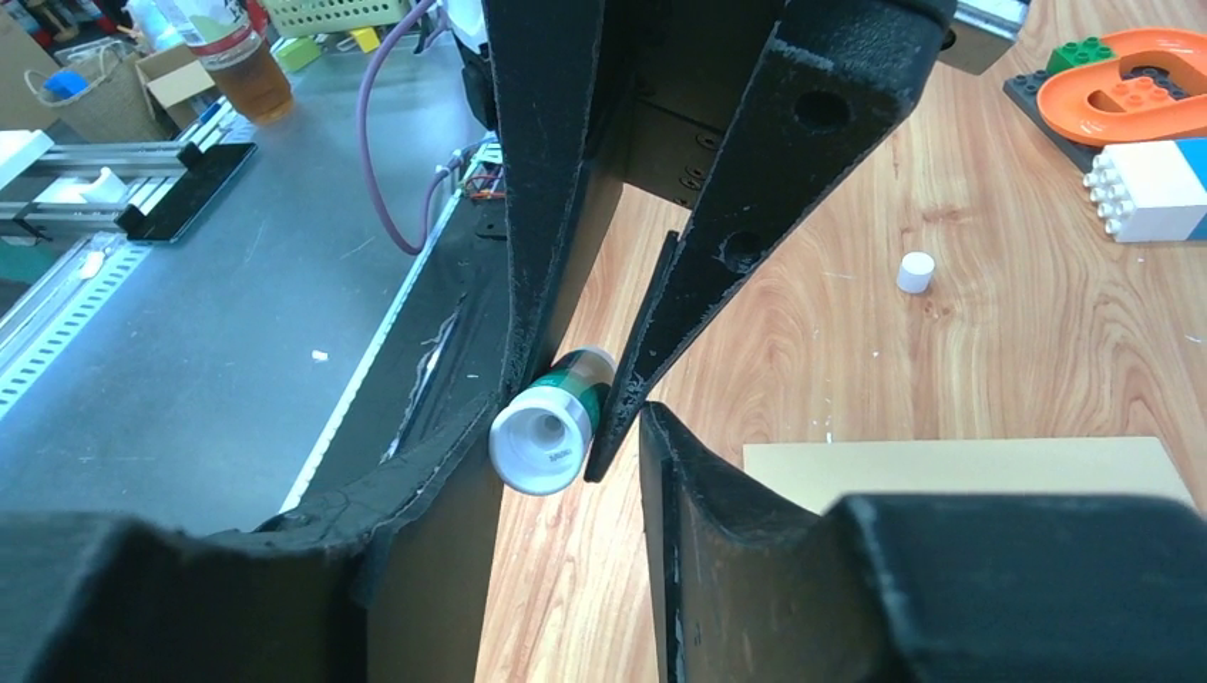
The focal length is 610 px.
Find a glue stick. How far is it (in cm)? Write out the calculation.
Location: (543, 430)
Edges: (511, 401), (592, 432)
Apparent size = sqrt((592 - 511)^2 + (432 - 401)^2) = 87 px
Physical size ≈ 1.8 cm
Depth = focal length * physical size / apparent size = 610 * 1.8 / 87 = 12.6 cm
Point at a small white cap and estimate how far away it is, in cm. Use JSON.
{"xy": [915, 271], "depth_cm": 40.3}
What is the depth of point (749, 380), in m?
0.403
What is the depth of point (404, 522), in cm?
7.5
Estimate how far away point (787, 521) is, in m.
0.069
